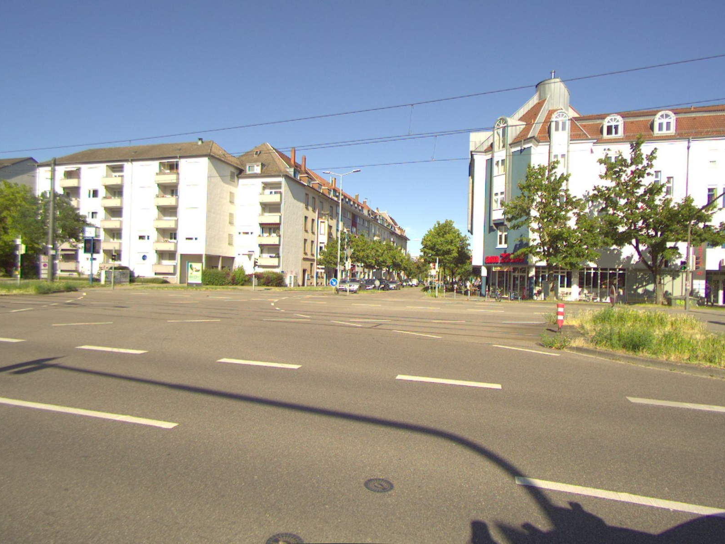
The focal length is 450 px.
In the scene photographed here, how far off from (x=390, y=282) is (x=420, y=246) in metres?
12.2

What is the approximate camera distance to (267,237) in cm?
5697

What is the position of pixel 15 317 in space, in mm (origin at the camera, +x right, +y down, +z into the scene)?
(-9357, 1184, 11586)

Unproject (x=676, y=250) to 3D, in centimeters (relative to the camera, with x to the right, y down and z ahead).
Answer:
(2234, -146, 3294)

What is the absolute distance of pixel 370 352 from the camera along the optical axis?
825 centimetres

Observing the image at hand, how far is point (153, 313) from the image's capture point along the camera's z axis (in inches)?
545

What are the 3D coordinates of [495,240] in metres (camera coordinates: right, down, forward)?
(12.77, -2.86, 43.81)

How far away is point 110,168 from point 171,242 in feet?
48.3

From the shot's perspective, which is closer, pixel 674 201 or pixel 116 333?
pixel 116 333

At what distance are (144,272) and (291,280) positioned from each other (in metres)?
18.4

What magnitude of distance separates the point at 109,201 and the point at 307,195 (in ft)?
86.9

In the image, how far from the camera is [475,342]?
377 inches

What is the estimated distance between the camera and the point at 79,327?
10131mm

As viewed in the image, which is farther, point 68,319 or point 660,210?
point 660,210

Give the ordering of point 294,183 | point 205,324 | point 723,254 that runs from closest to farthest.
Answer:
point 205,324, point 723,254, point 294,183

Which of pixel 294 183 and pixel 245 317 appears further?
pixel 294 183

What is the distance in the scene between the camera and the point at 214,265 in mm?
50117

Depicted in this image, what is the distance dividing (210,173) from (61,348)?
1941 inches

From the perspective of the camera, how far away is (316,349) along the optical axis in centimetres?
833

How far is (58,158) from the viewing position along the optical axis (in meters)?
57.6

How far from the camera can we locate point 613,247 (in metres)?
41.1

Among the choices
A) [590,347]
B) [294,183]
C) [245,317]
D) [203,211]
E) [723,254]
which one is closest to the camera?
[590,347]

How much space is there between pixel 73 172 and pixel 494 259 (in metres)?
55.3
